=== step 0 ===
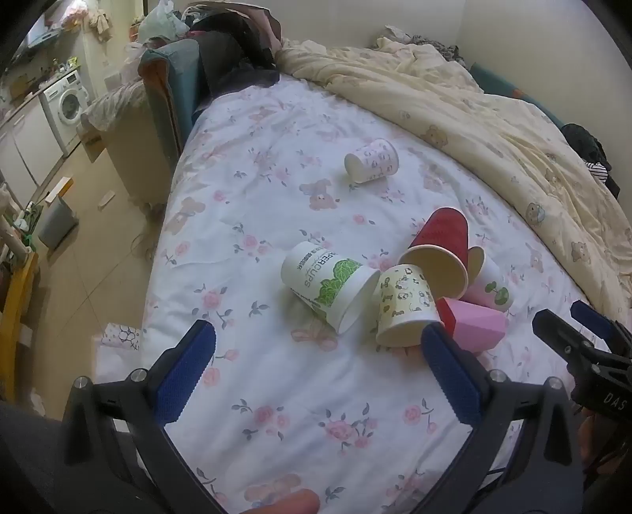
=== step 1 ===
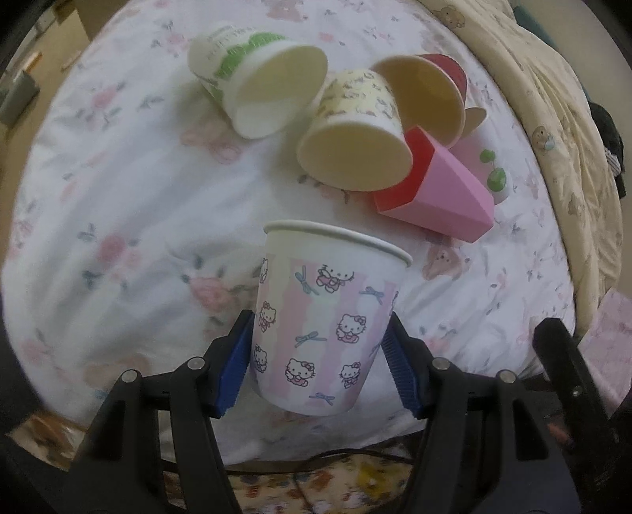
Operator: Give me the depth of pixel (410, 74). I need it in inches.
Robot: 4.9
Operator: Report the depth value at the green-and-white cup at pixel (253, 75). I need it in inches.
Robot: 3.6
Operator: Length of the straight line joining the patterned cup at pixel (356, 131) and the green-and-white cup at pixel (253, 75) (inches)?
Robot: 2.4
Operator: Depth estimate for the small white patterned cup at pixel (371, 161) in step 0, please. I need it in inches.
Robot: 13.9
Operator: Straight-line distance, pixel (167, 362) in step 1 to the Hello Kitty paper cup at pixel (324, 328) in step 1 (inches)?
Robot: 4.1
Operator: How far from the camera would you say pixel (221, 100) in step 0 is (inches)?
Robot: 18.8
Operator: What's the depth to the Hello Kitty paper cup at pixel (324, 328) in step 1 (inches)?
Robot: 3.1
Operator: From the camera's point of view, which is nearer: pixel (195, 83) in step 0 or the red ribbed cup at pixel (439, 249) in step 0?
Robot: red ribbed cup at pixel (439, 249) in step 0
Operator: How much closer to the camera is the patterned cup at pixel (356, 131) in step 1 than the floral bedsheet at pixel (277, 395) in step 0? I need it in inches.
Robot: 3.2
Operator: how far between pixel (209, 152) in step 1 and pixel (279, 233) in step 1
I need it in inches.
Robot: 3.8
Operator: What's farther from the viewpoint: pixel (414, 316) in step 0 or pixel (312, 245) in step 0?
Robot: pixel (312, 245) in step 0
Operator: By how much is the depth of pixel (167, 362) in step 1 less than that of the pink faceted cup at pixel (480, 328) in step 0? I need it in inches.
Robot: 3.5
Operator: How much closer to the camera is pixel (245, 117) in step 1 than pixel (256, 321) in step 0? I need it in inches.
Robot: 4.5
